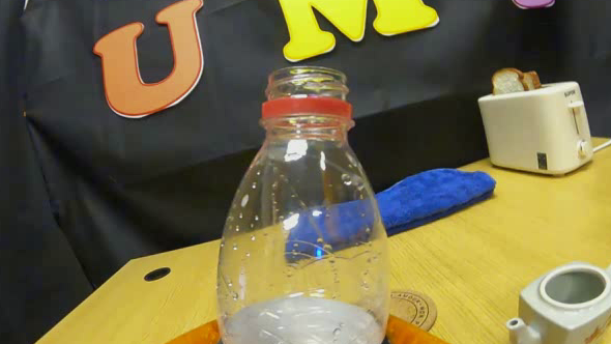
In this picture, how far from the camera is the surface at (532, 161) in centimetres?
44.9 centimetres
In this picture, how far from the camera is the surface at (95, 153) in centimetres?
59.0 centimetres
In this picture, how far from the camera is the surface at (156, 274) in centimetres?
49.0 centimetres
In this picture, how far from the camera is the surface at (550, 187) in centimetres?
39.7 centimetres
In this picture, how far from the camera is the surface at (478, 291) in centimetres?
24.3 centimetres
